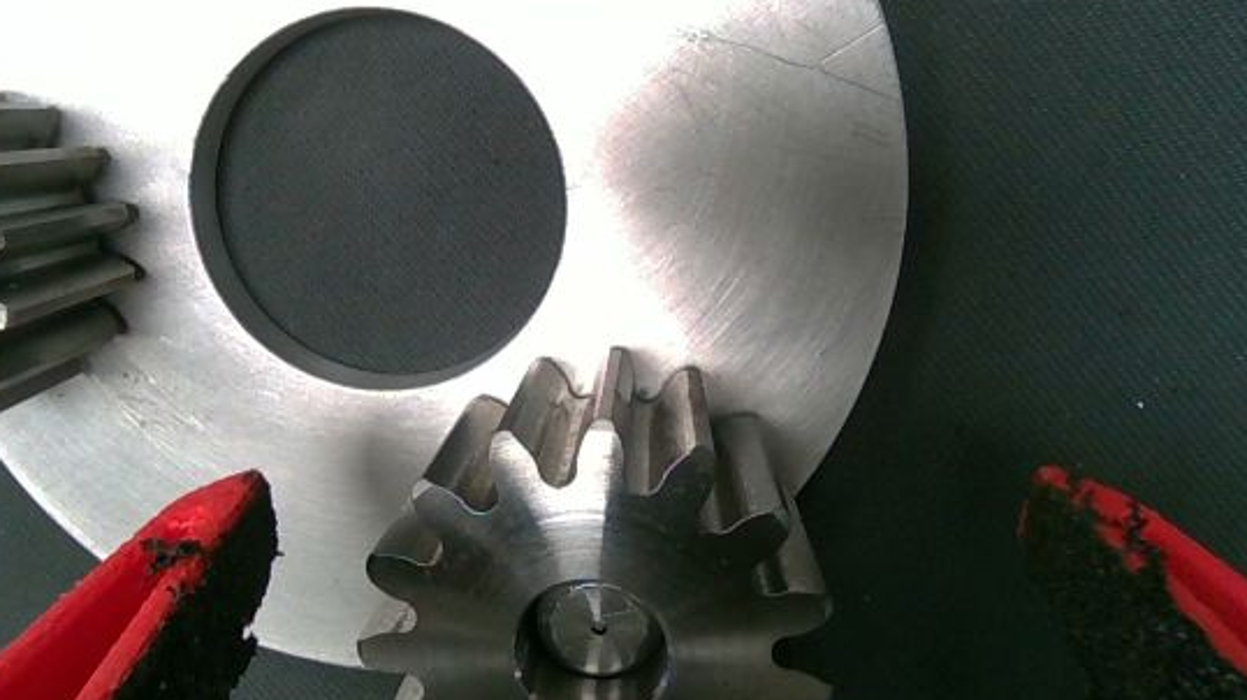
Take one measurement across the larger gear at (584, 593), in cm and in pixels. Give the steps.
Real size ≈ 4.6 cm
Endpoints: (388, 593), (823, 593)
Size in the image = 823 − 388 = 435 px
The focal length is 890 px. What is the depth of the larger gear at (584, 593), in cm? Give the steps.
Distance from the camera = focal length × real size / size in the image = 890 × 4.6 / 435 = 9.4 cm
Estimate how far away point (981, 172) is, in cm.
11.9
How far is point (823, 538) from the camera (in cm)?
12.8
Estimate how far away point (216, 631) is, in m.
0.081
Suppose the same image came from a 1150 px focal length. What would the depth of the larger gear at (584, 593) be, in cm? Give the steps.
Distance from the camera = focal length × real size / size in the image = 1150 × 4.6 / 435 = 12.2 cm
